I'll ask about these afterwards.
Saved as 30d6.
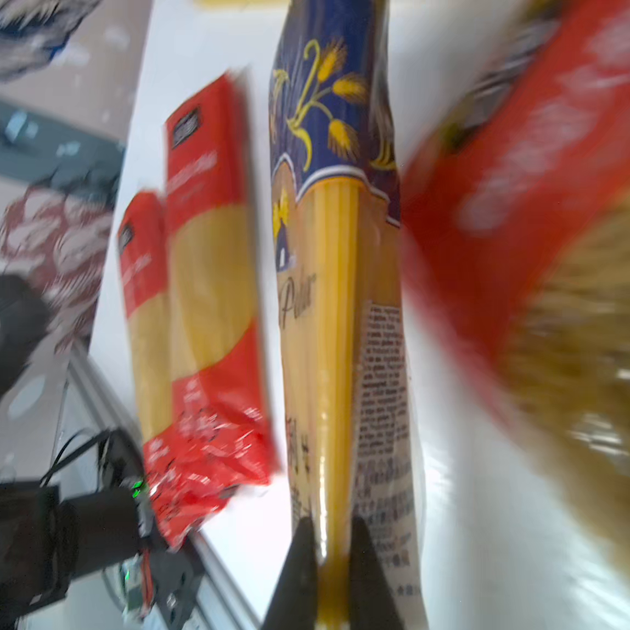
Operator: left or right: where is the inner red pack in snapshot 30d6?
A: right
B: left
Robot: B: left
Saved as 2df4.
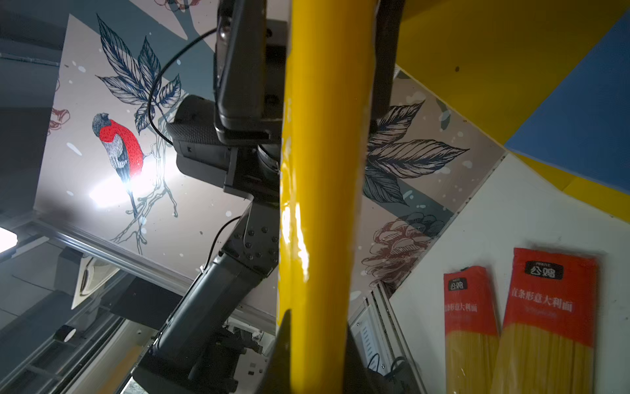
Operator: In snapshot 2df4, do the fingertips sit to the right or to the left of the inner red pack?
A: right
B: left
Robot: B: left
